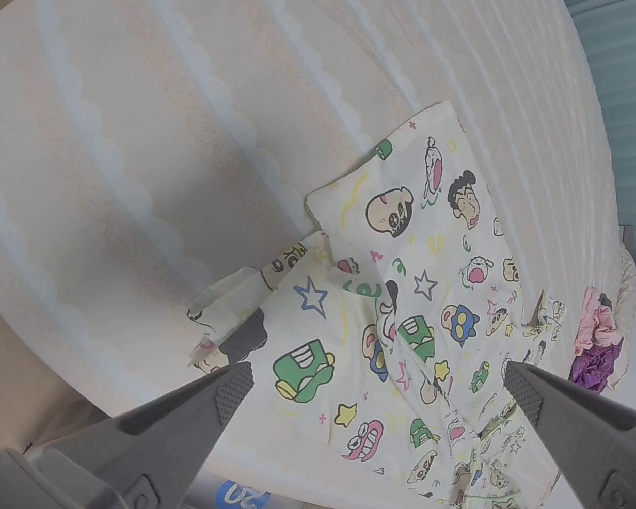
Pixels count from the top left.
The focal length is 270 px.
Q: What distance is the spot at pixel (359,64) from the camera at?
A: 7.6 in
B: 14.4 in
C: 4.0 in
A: A: 7.6 in
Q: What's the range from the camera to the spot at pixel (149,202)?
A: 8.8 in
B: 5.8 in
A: B: 5.8 in
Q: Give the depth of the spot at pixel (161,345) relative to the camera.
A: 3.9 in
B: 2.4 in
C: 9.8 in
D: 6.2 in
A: D: 6.2 in
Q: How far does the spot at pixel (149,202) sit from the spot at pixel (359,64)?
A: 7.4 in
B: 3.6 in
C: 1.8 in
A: A: 7.4 in
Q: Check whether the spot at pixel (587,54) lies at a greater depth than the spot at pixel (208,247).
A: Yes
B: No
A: A: Yes
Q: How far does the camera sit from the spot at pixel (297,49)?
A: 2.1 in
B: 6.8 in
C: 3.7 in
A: B: 6.8 in
